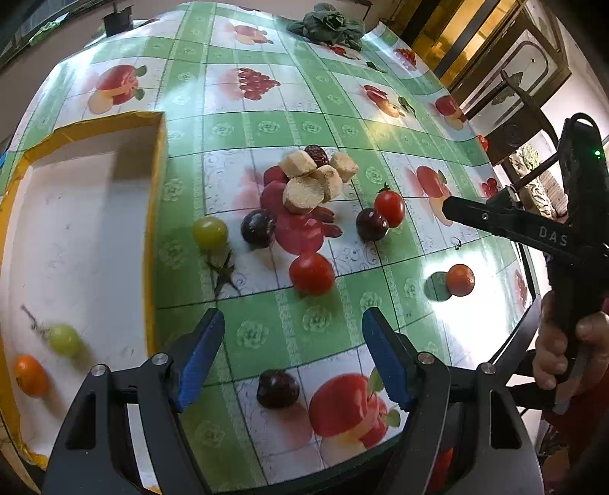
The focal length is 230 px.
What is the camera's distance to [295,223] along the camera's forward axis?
192mm

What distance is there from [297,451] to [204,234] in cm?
17.6

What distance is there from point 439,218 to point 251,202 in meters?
0.221

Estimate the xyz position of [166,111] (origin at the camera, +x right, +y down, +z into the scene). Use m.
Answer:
(-0.142, -0.156, 0.203)

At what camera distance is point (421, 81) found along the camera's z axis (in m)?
0.372

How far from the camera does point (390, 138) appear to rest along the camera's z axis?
27.5cm

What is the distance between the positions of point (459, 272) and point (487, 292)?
0.351ft

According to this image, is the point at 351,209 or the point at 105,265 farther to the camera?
the point at 351,209

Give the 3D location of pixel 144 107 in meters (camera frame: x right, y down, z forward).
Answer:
(-0.173, -0.167, 0.196)

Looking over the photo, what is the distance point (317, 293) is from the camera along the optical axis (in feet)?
0.523

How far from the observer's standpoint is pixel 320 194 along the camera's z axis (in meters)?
0.187

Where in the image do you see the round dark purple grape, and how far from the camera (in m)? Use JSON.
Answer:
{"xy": [277, 388], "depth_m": 0.126}

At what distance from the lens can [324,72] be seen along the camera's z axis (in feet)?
0.999

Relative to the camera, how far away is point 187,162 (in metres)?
0.188

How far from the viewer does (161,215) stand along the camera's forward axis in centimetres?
16.6

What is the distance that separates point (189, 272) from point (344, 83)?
359 millimetres

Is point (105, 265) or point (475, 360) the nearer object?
point (105, 265)

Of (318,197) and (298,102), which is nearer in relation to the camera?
(318,197)
